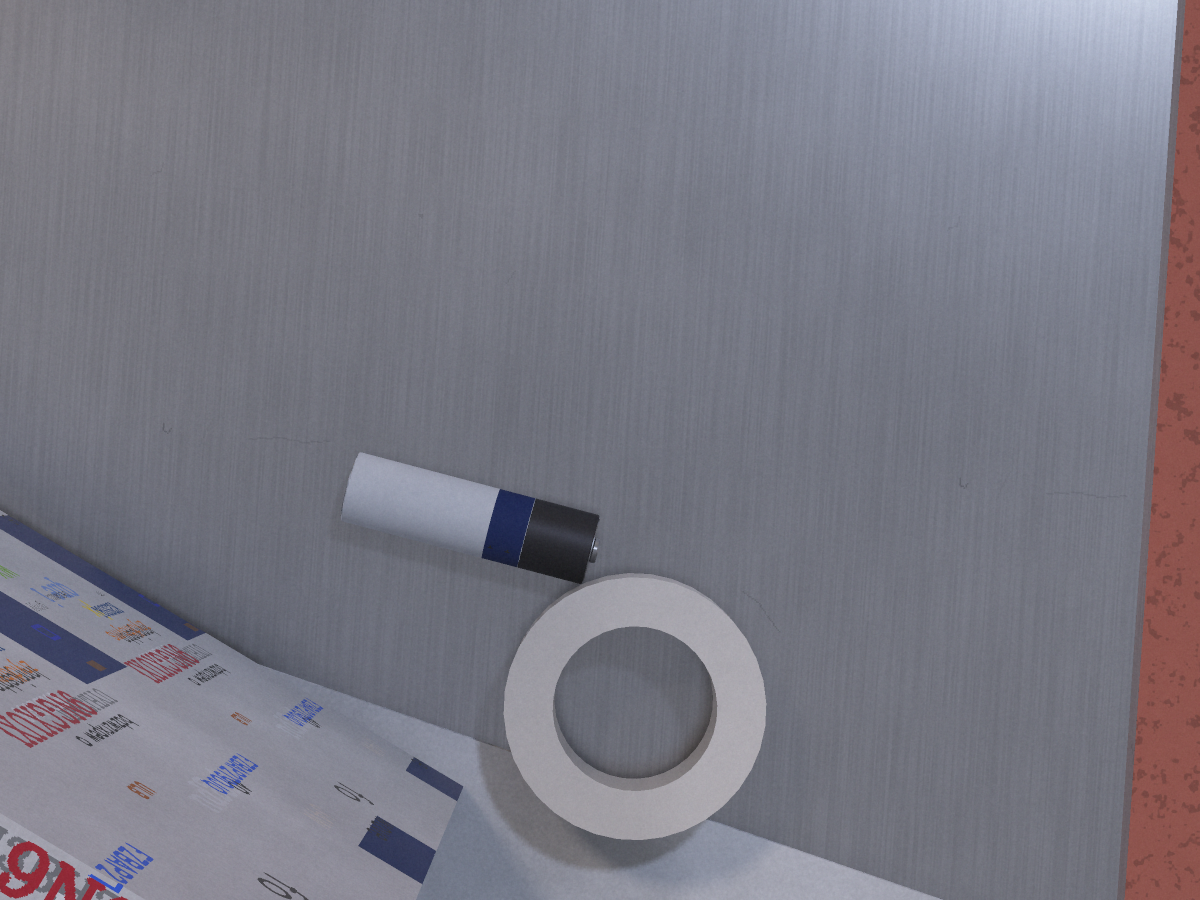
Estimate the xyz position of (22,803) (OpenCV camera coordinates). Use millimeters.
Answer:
(-69, 42, 301)

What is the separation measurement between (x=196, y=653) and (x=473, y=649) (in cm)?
6.1

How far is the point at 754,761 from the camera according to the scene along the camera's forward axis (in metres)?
0.49

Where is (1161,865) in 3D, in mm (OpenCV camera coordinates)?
(286, 212, 1285)

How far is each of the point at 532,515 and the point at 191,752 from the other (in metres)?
0.13

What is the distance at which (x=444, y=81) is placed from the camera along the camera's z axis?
51.1 centimetres

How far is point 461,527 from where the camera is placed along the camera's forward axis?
497 mm

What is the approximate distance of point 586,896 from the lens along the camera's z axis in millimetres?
508

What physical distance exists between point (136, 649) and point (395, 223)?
0.11m

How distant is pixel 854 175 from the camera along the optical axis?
1.676 ft

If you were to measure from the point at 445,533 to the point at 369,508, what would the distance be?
1.6cm

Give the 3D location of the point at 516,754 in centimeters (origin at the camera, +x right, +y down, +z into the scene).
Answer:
(-1.6, 5.9, 48.9)

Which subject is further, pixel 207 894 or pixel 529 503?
pixel 529 503

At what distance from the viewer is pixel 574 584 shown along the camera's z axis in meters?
0.51

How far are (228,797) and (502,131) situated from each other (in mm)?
186

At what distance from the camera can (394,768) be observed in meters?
0.48

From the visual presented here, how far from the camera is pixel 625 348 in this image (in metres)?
0.51

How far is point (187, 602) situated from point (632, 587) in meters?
0.09

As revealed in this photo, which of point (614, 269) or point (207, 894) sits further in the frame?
point (614, 269)

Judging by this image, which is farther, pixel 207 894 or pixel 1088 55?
pixel 1088 55

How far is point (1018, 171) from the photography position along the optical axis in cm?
51.1
